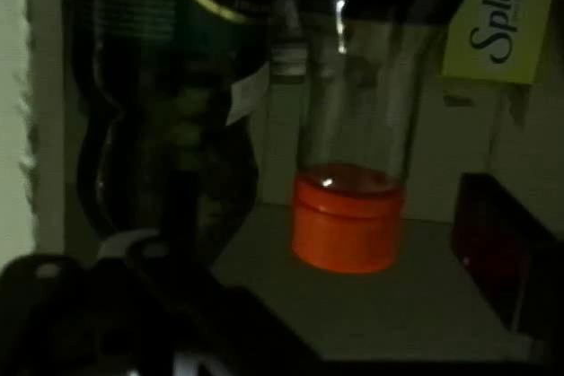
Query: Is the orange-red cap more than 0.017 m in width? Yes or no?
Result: yes
